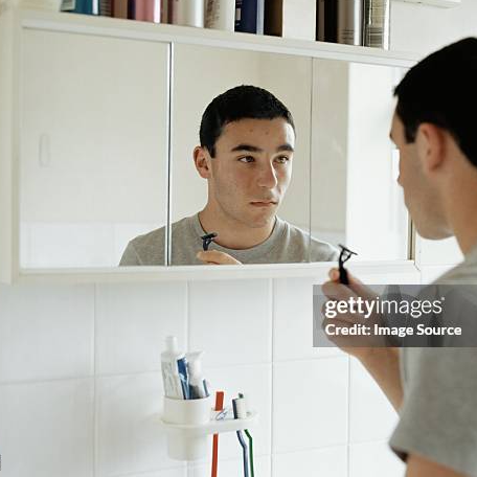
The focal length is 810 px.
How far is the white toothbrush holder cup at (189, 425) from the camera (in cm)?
130.4
